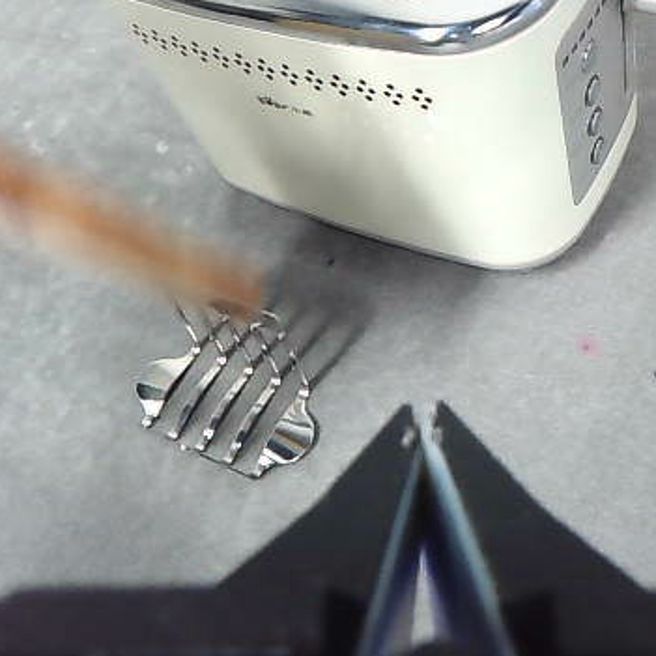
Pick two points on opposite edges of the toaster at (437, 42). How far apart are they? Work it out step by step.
Real size ≈ 23.8 cm
Opposite edges: (137, 42), (632, 42)
Size in pixels = 632 - 137 = 495 px
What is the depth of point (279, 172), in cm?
45.8
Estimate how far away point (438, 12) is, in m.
0.315
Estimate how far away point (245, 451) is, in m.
0.437
